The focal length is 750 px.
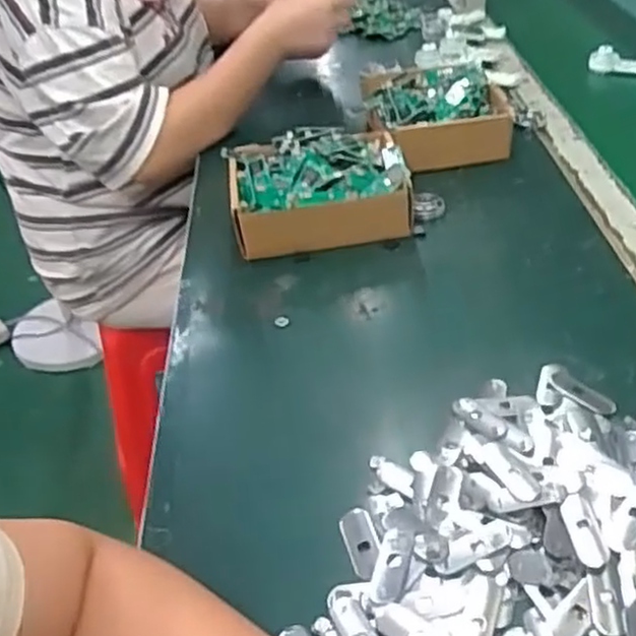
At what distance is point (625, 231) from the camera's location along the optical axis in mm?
670

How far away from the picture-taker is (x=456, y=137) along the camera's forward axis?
0.771 meters

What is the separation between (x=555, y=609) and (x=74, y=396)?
1.399 meters

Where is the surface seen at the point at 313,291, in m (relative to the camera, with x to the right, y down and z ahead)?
(-0.001, -0.023, 0.659)

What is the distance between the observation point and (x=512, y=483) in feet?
1.493

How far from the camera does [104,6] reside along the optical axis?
2.687 ft

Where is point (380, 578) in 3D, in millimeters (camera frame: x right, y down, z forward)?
(37, 151, 429)

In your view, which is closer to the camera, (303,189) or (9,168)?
(303,189)

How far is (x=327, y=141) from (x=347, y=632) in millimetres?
451

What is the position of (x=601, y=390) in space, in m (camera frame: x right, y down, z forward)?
(0.209, 0.054, 0.526)

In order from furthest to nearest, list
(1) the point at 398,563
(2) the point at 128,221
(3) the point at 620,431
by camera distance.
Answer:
(2) the point at 128,221 > (3) the point at 620,431 > (1) the point at 398,563

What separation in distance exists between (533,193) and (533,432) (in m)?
0.332

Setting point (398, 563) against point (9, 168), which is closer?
point (398, 563)

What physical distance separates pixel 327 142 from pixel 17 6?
35.0cm

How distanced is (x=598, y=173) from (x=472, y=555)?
486 mm

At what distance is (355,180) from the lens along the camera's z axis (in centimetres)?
68.5

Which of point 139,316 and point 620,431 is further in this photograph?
point 139,316

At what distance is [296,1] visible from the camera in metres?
0.874

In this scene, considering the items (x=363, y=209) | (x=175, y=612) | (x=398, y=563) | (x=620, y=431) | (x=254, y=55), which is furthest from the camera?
(x=254, y=55)

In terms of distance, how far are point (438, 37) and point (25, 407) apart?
1.149 m

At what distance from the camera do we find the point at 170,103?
88.0 centimetres

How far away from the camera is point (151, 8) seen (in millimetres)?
906

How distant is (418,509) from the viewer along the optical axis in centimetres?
46.3
